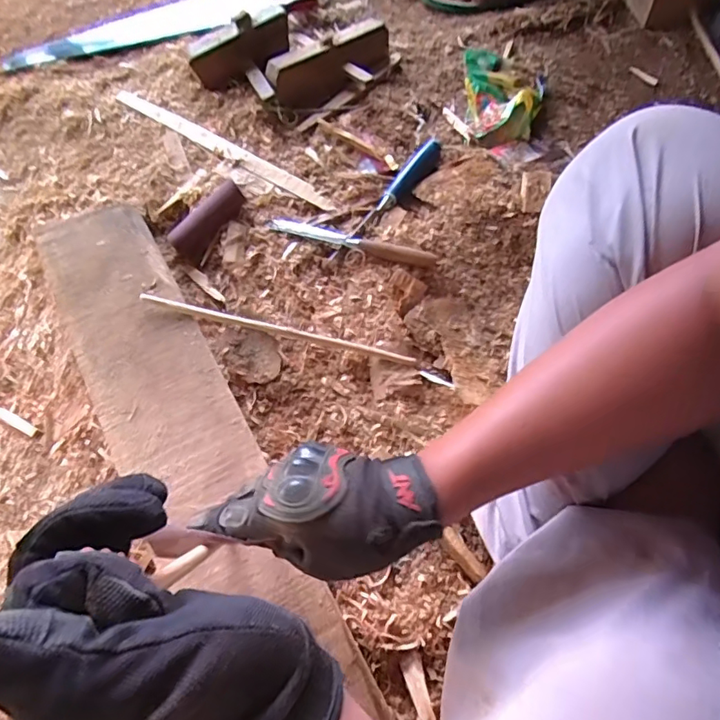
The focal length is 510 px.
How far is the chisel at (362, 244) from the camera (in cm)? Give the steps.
Edges: (268, 223), (436, 263)
True span ≈ 20.9 cm
Span in pixels = √((436 - 268)² + (263 - 223)²) = 173 px
Distance = focal length · true span / span in pixels = 510 · 20.9 / 173 = 61.6 cm
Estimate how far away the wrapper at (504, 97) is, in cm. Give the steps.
Edges: (488, 50), (488, 148)
True span ≈ 13.6 cm
Span in pixels = 148 - 50 = 98 px
Distance = focal length · true span / span in pixels = 510 · 13.6 / 98 = 70.8 cm
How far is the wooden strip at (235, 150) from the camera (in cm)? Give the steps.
Edges: (118, 92), (334, 207)
True span ≈ 32.6 cm
Span in pixels = √((334 - 118)² + (207 - 92)²) = 245 px
Distance = focal length · true span / span in pixels = 510 · 32.6 / 245 = 67.9 cm
